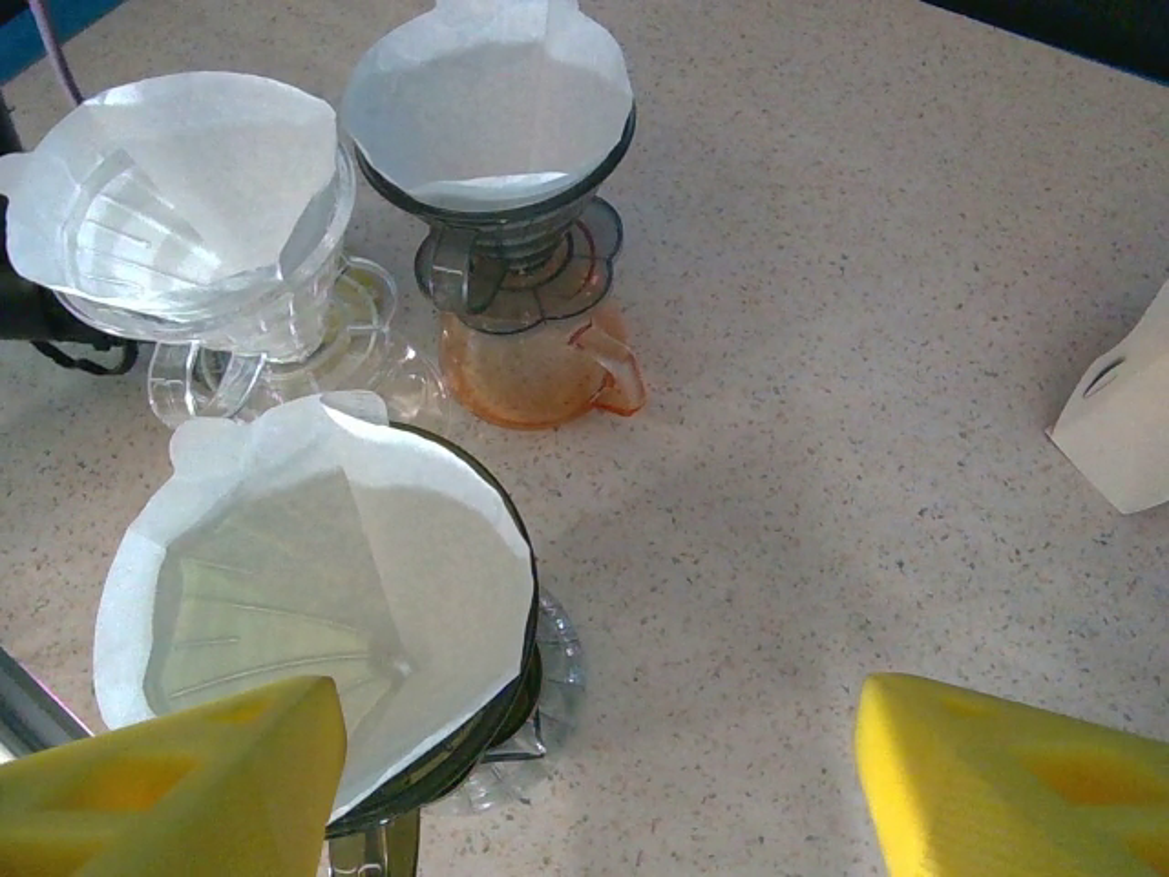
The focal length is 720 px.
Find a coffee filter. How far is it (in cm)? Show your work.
Pixel: (484, 105)
Edges: (342, 105), (631, 105)
Apparent size = 631 - 342 = 289 px
Physical size ≈ 10.4 cm
Distance from the camera = focal length * physical size / apparent size = 720 * 10.4 / 289 = 25.9 cm
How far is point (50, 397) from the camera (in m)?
0.417
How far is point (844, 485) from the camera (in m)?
0.372
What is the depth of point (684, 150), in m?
0.480
